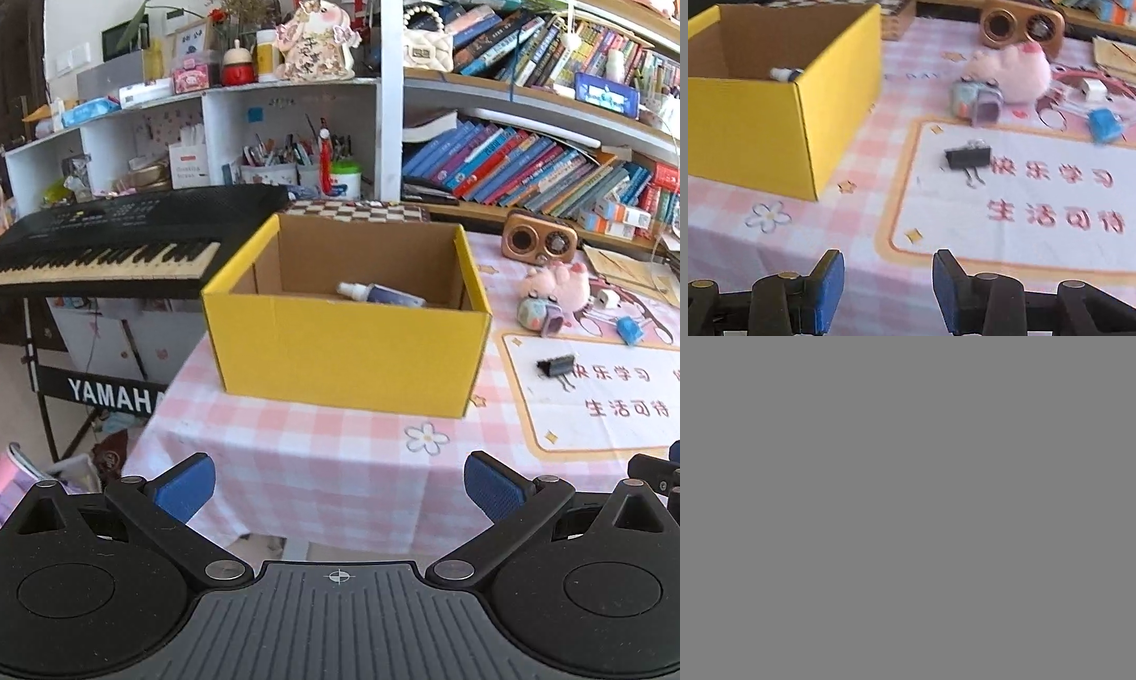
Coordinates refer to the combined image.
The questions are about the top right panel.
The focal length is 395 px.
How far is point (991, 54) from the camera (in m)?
0.455
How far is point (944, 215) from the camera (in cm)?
33.9
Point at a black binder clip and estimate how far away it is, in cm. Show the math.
Location: (967, 156)
Edges: (965, 145), (979, 182)
Apparent size = √((979 − 965)² + (182 − 145)²) = 40 px
Physical size ≈ 3.9 cm
Depth = focal length × physical size / apparent size = 395 × 3.9 / 40 = 38.5 cm
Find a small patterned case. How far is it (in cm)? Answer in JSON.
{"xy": [977, 102], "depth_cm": 42.5}
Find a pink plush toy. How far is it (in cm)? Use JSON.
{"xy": [1009, 70], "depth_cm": 44.4}
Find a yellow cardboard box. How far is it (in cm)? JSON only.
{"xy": [731, 126], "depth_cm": 31.8}
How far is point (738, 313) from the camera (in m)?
0.085
